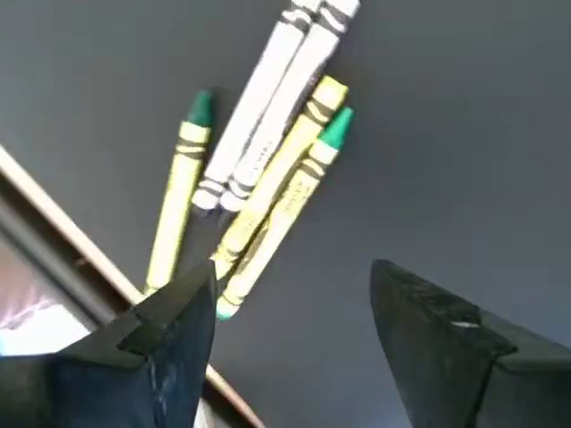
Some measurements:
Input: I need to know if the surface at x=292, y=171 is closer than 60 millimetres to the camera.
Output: no
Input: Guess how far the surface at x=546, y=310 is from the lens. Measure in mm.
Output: 150 millimetres
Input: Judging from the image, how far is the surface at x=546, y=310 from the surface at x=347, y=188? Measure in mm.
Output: 89 millimetres
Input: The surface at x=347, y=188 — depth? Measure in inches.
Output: 5.5 inches
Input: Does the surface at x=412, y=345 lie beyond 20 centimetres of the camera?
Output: no
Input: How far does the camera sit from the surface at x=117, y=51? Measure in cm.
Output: 13.1 centimetres
